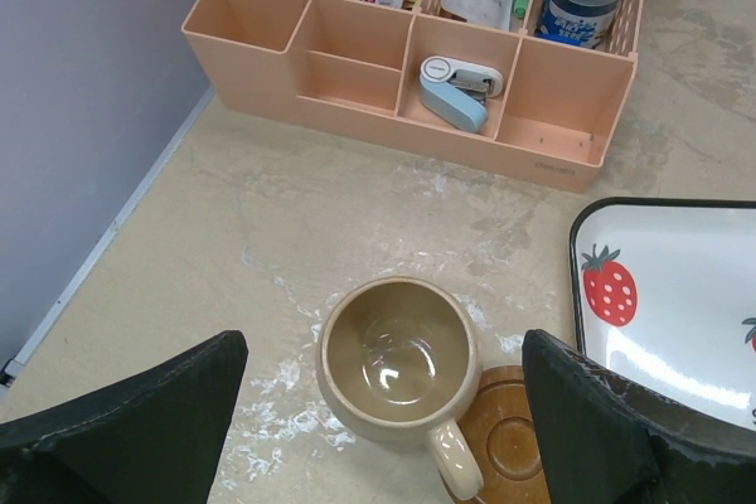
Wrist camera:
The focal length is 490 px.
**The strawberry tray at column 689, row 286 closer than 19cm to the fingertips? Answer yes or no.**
no

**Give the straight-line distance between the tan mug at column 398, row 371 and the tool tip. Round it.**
roughly 8in

